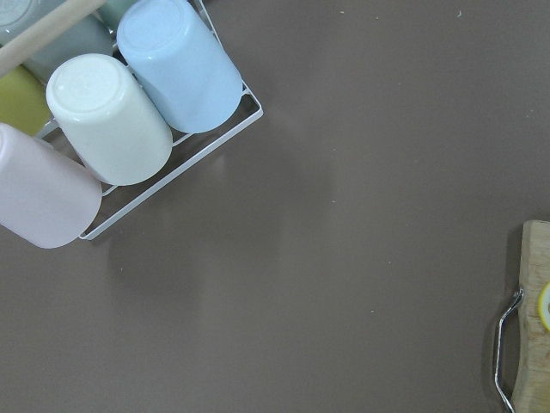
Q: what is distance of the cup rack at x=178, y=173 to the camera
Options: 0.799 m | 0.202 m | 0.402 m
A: 0.402 m
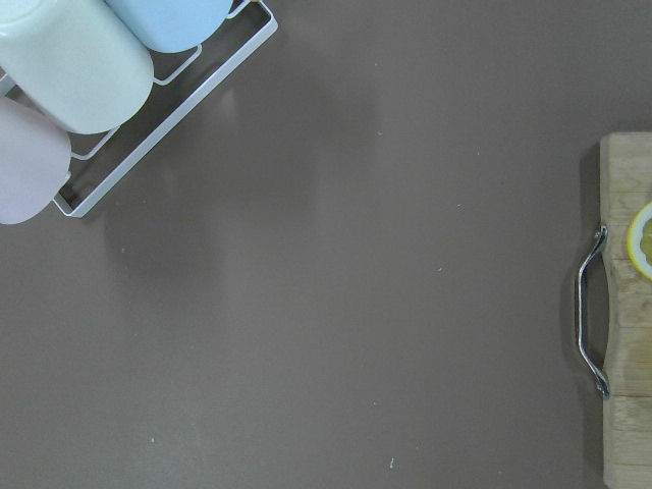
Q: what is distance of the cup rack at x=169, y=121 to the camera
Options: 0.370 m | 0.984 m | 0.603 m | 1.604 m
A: 0.370 m
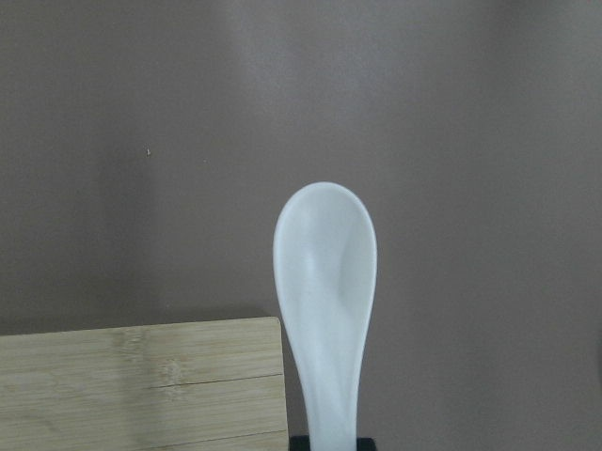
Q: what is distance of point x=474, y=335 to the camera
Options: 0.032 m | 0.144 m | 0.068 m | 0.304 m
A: 0.304 m
